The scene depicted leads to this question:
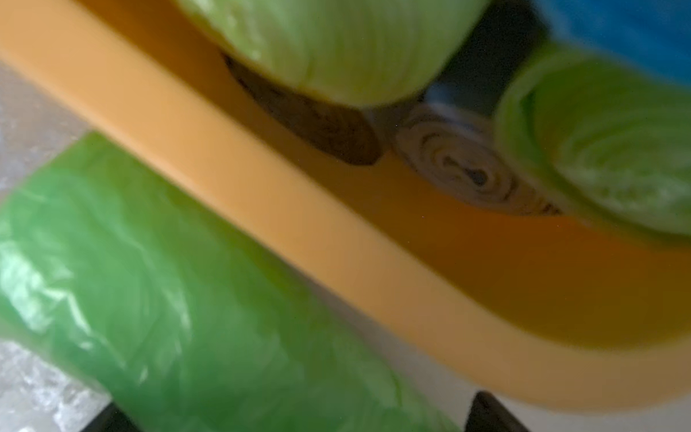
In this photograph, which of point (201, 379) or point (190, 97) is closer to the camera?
point (190, 97)

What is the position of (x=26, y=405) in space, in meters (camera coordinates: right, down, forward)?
(-0.083, 0.046, 0.092)

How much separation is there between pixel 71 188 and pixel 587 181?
85 millimetres

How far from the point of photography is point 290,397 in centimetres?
6.8

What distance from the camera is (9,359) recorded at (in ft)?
0.298

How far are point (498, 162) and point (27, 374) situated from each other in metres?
0.126

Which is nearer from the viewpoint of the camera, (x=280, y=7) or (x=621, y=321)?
(x=280, y=7)

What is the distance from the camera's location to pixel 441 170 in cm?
10.8

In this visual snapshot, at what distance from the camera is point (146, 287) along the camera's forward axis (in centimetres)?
6.1

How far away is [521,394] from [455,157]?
0.059m

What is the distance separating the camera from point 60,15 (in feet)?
0.104

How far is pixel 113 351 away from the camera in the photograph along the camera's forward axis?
0.195 feet

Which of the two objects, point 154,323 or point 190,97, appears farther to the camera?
point 154,323

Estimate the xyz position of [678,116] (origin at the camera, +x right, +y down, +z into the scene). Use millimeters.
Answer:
(39, -11, 50)

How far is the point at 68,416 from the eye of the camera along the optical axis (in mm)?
96

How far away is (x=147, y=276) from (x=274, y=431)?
3.4cm

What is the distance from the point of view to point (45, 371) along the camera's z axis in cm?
9.4

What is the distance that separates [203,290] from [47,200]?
29mm

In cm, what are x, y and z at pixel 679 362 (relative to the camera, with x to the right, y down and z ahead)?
(4.5, 1.8, 5.9)

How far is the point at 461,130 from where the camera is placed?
0.289 feet
